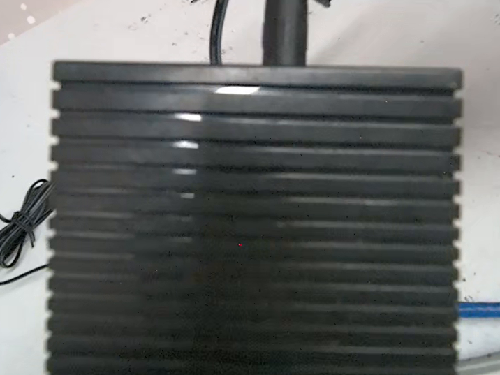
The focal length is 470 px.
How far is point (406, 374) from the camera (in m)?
0.07
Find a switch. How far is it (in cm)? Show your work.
Position in the image: (251, 196)
Edges: (51, 312), (456, 319)
Size in the image = √((456 - 51)² + (319 - 312)²) = 405 px
Actual size ≈ 6.3 cm
Depth = focal length · actual size / size in the image = 470 · 6.3 / 405 = 7.3 cm
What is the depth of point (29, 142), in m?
0.37
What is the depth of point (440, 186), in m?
0.07
